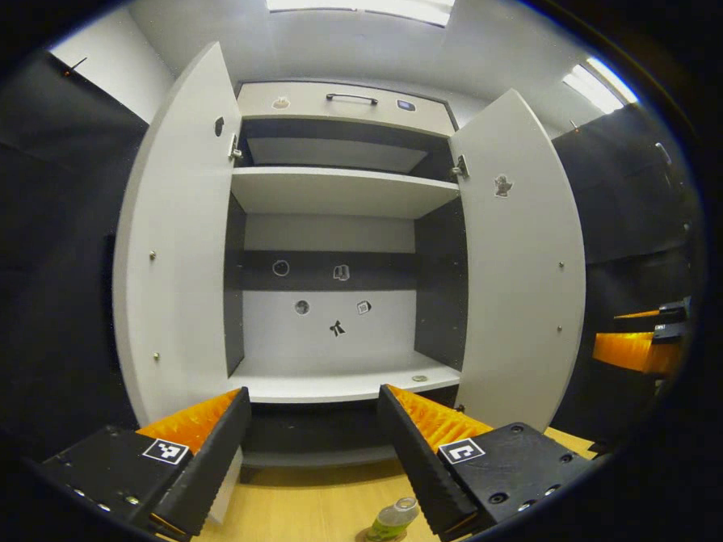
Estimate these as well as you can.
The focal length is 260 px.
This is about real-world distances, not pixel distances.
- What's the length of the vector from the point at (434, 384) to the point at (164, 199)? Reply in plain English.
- That's roughly 54.3 centimetres.
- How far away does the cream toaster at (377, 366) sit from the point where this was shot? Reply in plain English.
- I can't see the cream toaster here.
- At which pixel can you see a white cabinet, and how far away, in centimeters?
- (337, 305), 67.0 centimetres
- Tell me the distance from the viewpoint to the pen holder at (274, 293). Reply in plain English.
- I don't see a pen holder.
